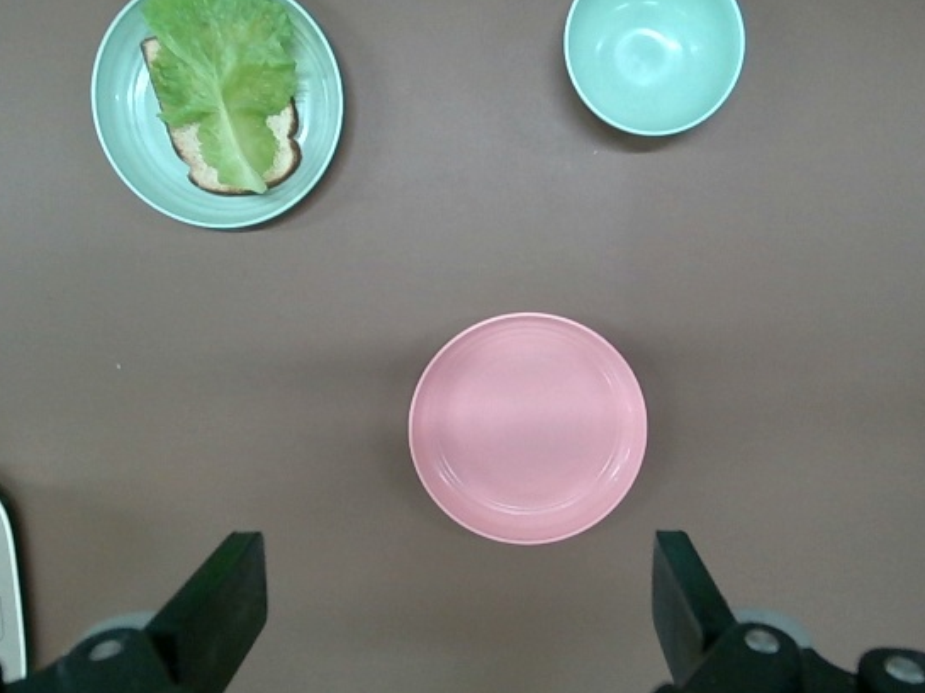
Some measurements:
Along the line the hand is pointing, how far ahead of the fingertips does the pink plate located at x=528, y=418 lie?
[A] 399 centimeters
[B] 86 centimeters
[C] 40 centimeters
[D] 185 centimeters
[C]
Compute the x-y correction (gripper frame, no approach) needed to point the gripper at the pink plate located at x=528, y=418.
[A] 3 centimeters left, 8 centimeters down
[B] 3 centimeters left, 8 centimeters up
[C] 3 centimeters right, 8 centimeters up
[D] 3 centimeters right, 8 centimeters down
[D]
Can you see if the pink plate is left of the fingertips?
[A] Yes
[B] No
[B]
